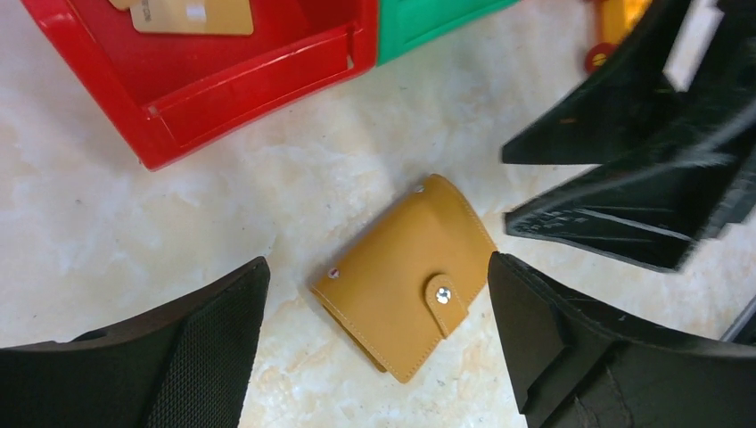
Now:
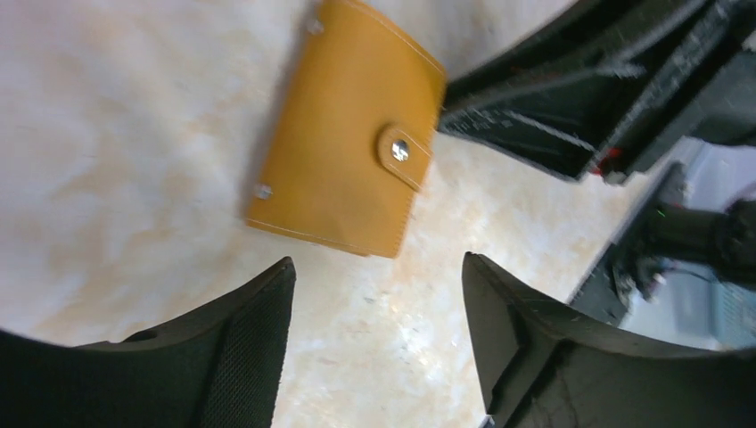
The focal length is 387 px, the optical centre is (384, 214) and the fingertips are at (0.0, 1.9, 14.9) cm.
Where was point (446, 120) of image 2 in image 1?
[514, 224]
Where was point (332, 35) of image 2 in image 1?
[427, 196]
